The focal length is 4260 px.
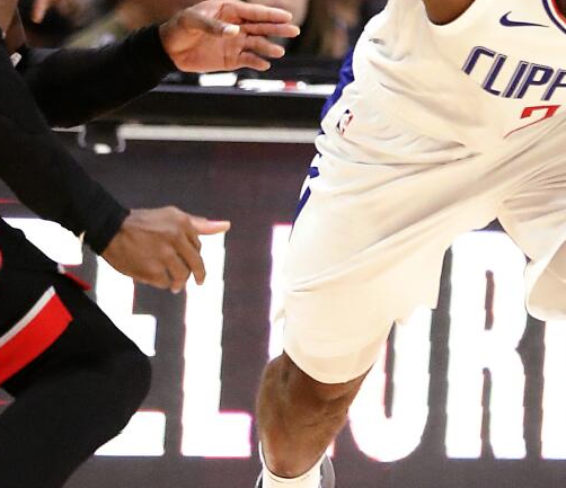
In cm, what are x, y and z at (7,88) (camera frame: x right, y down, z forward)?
(-43, -24, 659)

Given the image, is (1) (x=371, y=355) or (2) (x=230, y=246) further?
(2) (x=230, y=246)

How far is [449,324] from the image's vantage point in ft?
38.1

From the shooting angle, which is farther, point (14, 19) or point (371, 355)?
point (371, 355)

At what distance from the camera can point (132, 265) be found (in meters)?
6.44

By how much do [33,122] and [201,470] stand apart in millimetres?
4751

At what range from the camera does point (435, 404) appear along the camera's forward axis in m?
11.6

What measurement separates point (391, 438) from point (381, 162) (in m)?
2.79

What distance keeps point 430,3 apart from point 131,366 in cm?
141

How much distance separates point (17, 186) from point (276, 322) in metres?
2.81

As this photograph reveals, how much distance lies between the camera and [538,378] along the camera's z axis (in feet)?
38.4

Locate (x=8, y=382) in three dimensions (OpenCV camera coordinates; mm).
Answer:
(-460, 233, 7163)

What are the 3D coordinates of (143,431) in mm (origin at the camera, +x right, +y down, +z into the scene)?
(-366, 492, 11218)

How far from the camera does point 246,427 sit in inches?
445

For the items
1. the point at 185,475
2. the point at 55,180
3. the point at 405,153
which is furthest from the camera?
the point at 185,475

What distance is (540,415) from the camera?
11736 mm

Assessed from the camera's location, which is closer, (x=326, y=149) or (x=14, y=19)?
(x=14, y=19)

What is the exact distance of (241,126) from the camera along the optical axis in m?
11.4

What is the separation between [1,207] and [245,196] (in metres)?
0.71

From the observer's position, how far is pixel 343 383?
922 centimetres

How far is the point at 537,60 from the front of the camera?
26.4 feet

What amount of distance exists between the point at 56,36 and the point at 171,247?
8814mm

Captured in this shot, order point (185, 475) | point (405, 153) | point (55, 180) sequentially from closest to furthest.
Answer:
point (55, 180) < point (405, 153) < point (185, 475)
